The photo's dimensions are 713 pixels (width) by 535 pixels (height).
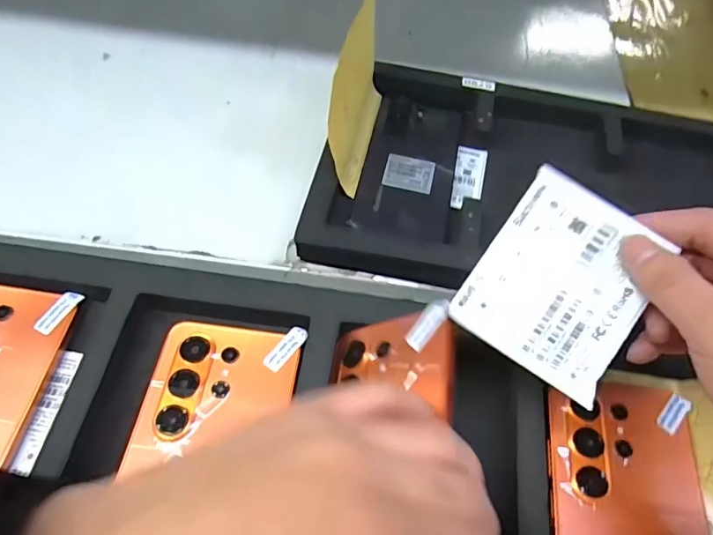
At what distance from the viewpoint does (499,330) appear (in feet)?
0.749

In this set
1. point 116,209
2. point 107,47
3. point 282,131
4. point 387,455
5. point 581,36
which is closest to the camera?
point 387,455

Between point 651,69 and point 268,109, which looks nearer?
point 268,109

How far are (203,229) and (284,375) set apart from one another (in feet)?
0.594

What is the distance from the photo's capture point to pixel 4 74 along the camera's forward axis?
1.584 feet

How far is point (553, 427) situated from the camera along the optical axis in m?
0.265

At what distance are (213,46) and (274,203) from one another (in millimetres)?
231

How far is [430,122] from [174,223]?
0.793 feet

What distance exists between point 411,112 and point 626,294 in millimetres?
295

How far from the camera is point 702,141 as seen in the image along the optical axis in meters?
0.450

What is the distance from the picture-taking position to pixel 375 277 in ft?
1.258

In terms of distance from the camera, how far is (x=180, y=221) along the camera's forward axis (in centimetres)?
40.9

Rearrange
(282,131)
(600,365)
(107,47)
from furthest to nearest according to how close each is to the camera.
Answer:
(107,47)
(282,131)
(600,365)

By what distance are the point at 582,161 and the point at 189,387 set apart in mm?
383

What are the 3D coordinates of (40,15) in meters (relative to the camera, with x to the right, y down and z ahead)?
(-0.337, -0.269, 0.543)

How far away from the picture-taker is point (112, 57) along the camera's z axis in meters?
0.509

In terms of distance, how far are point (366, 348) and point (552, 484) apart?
0.394ft

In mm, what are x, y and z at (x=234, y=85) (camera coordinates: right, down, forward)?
(-120, -180, 495)

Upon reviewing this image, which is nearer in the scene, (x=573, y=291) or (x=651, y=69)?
(x=573, y=291)

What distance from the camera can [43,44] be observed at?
20.20 inches

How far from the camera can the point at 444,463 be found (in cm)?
16.4

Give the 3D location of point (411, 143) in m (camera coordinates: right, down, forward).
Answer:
(0.049, -0.109, 0.436)

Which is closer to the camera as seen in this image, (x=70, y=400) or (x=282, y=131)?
(x=70, y=400)
